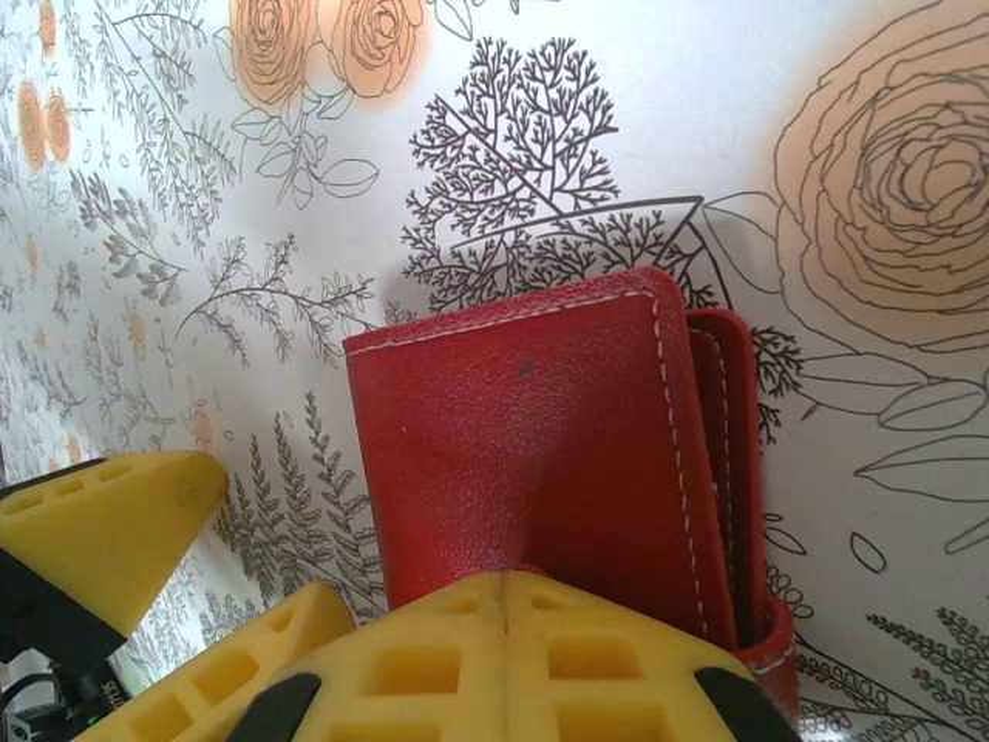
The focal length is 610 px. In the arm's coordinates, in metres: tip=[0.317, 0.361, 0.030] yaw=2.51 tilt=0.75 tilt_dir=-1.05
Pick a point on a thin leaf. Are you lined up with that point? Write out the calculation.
Thin leaf: at (946, 470)
Spot straight below the gripper: (579, 553)
Gap right in the image ≈ 0.052 m
Gap up in the image ≈ 0.026 m
Image right, in the arm's axes = (cos(yaw), sin(yaw)) = (cos(2.51), sin(2.51)) = (-0.807, 0.590)
Image up, in the arm's axes = (-sin(yaw), cos(yaw)) = (-0.590, -0.807)
Move = gap right · image right + gap up · image up = 0.052 · (-0.807, 0.590) + 0.026 · (-0.590, -0.807) = (-0.057, 0.010) m
New position = tip + move = (0.317, 0.361) + (-0.057, 0.010) = (0.260, 0.371) m
Length of the move = √((-0.057)² + 0.010²) = 0.058 m
Lined up (within 0.02 m)? 0.058 ≥ 0.02, so no
